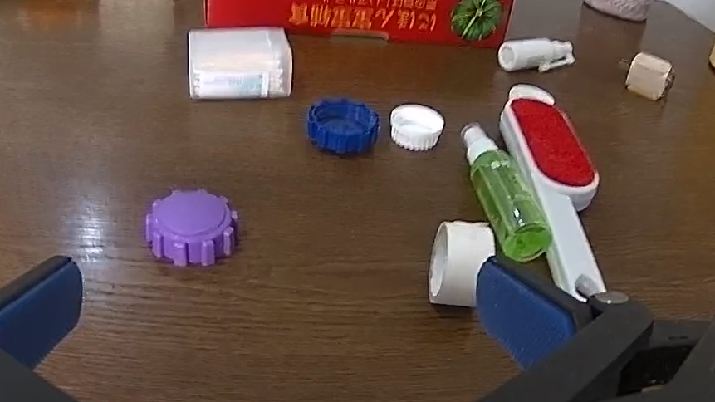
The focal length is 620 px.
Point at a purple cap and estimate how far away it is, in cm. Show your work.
Position in the image: (191, 228)
Edges: (144, 227), (237, 227)
Size in pixels = 237 - 144 = 93 px
Actual size ≈ 5.3 cm
Distance from the camera = focal length * actual size / size in pixels = 620 * 5.3 / 93 = 35.3 cm
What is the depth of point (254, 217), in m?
0.381
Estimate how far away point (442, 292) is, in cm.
30.4
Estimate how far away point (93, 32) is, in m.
0.617
